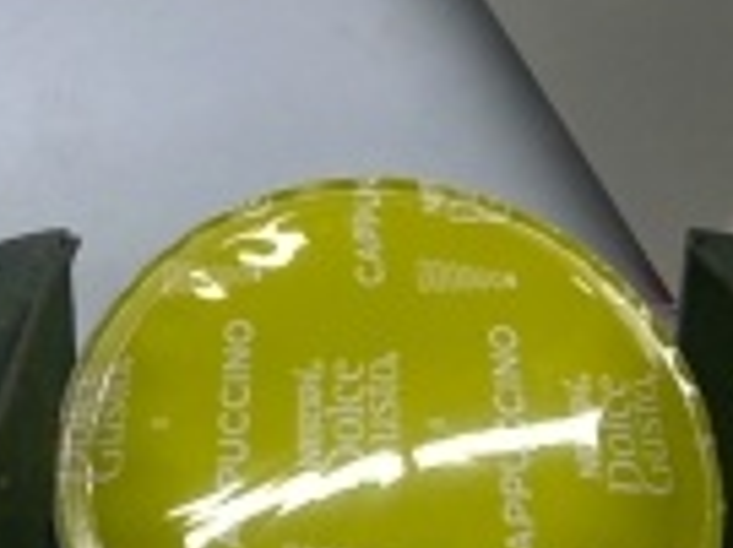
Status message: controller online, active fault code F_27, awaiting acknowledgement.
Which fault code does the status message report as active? Fault code F_27.
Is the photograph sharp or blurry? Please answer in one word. Blurry.
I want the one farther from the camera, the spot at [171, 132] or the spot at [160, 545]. the spot at [171, 132]
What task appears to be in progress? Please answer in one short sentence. The gripper appears to be picking up or handling a coffee capsule.
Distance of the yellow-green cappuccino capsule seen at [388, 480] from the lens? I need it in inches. 3.2 inches
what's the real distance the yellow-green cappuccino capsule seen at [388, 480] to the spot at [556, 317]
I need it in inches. 0.7 inches
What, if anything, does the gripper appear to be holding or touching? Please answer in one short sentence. A round yellow-green capsule is positioned between the gripper's dark jaws, although firm contact cannot be confirmed.
